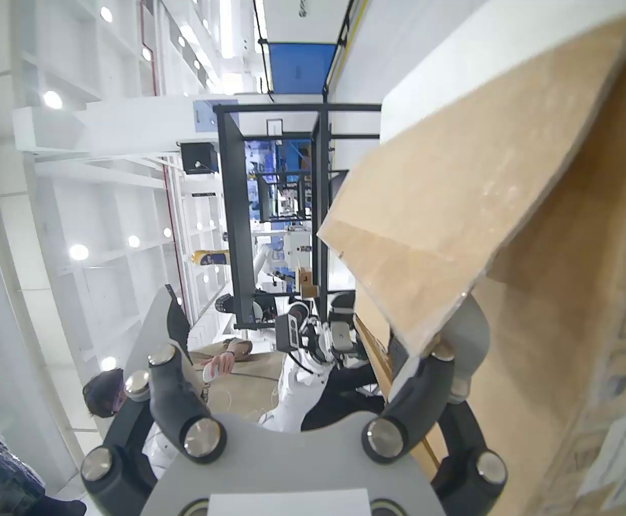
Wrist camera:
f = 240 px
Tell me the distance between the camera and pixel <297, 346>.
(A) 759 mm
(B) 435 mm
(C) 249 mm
(B)
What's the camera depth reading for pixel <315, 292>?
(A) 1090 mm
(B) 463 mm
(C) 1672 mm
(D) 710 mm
(A)
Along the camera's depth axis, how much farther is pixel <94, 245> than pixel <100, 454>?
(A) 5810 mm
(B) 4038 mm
(B)
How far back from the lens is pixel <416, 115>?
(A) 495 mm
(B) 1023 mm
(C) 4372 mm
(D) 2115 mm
(A)
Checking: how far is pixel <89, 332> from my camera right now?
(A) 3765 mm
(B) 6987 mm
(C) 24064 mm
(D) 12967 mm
(A)
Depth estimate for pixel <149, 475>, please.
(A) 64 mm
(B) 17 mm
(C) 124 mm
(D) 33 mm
(A)
